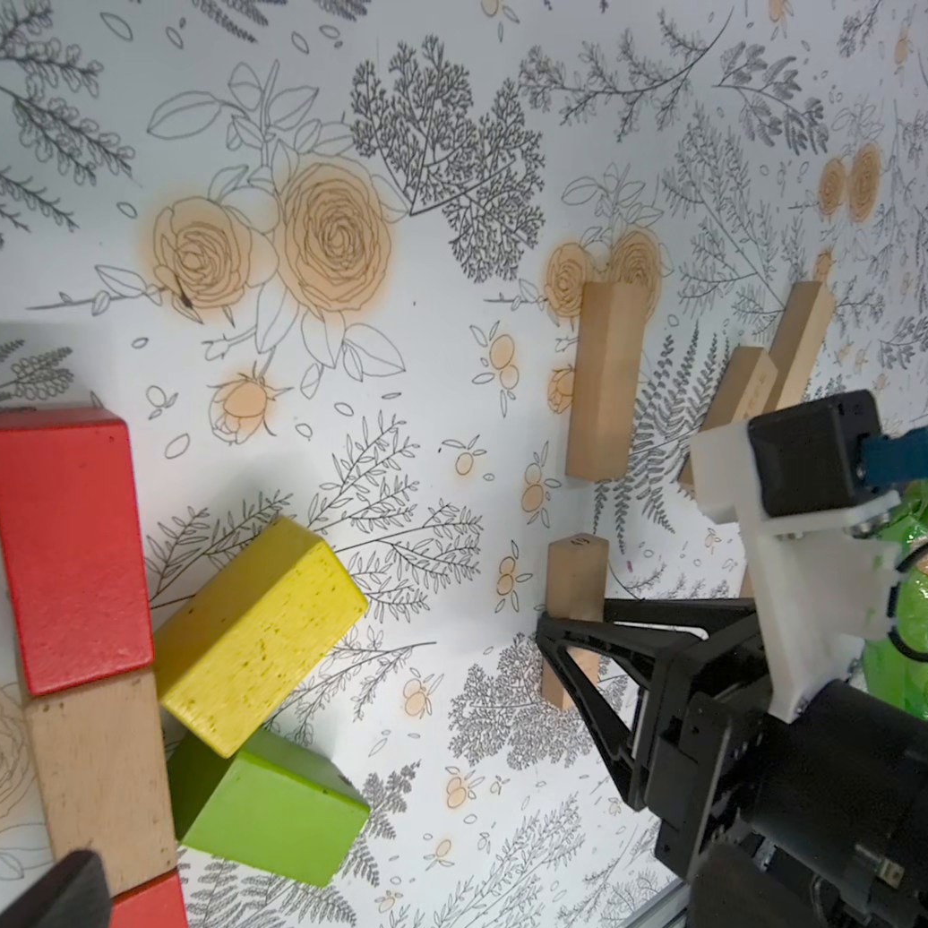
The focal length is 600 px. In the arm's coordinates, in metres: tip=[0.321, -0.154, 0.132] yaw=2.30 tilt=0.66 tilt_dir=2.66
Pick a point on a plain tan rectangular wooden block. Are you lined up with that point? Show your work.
Plain tan rectangular wooden block: pixel (612, 304)
Where the gripper would land if lowered straight down: (207, 670)
Offset right in the image ~ 0.171 m
Offset up in the image ~ 0.095 m
Image right, in the arm's axes = (cos(yaw), sin(yaw)) = (cos(2.30), sin(2.30)) = (-0.666, 0.746)
Image up, in the arm's axes = (-sin(yaw), cos(yaw)) = (-0.746, -0.666)
Move = offset right * image right + offset up * image up = 0.171 * (-0.666, 0.746) + 0.095 * (-0.746, -0.666) = (-0.185, 0.064) m
New position = tip + move = (0.321, -0.154) + (-0.185, 0.064) = (0.136, -0.090) m
Length of the move = sqrt((-0.185)**2 + 0.064**2) = 0.196 m
Lined up (within 0.02 m)? 0.196 >= 0.02, so no
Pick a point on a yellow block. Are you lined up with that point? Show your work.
Yellow block: pixel (242, 643)
Where the gripper would land if lowered straight down: (207, 670)
Offset right in the image ~ 0.010 m
Offset up in the image ~ 0.005 m
Image right, in the arm's axes = (cos(yaw), sin(yaw)) = (cos(2.30), sin(2.30)) = (-0.666, 0.746)
Image up, in the arm's axes = (-sin(yaw), cos(yaw)) = (-0.746, -0.666)
Move = offset right * image right + offset up * image up = 0.010 * (-0.666, 0.746) + 0.005 * (-0.746, -0.666) = (-0.010, 0.004) m
New position = tip + move = (0.321, -0.154) + (-0.010, 0.004) = (0.311, -0.150) m
Length of the move = sqrt((-0.010)**2 + 0.004**2) = 0.011 m
Lined up (within 0.02 m)? 0.011 < 0.02, so yes
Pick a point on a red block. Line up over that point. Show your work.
Red block: pixel (63, 490)
Where the gripper would land if lowered straight down: (207, 670)
Offset right in the image ~ -0.029 m
Offset up in the image ~ 0.049 m
Image right, in the arm's axes = (cos(yaw), sin(yaw)) = (cos(2.30), sin(2.30)) = (-0.666, 0.746)
Image up, in the arm's axes = (-sin(yaw), cos(yaw)) = (-0.746, -0.666)
Move = offset right * image right + offset up * image up = -0.029 * (-0.666, 0.746) + 0.049 * (-0.746, -0.666) = (-0.017, -0.054) m
New position = tip + move = (0.321, -0.154) + (-0.017, -0.054) = (0.304, -0.208) m
Length of the move = sqrt((-0.017)**2 + (-0.054)**2) = 0.057 m
Lined up already (within 0.02 m)? 0.057 >= 0.02, so no
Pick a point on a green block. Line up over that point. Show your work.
Green block: pixel (266, 808)
Where the gripper would land if lowered straight down: (207, 670)
Offset right in the image ~ 0.015 m
Offset up in the image ~ -0.048 m
Image right, in the arm's axes = (cos(yaw), sin(yaw)) = (cos(2.30), sin(2.30)) = (-0.666, 0.746)
Image up, in the arm's axes = (-sin(yaw), cos(yaw)) = (-0.746, -0.666)
Move = offset right * image right + offset up * image up = 0.015 * (-0.666, 0.746) + (-0.048) * (-0.746, -0.666) = (0.026, 0.043) m
New position = tip + move = (0.321, -0.154) + (0.026, 0.043) = (0.347, -0.111) m
Length of the move = sqrt(0.026**2 + 0.043**2) = 0.050 m
Lined up already (within 0.02 m)? 0.050 >= 0.02, so no
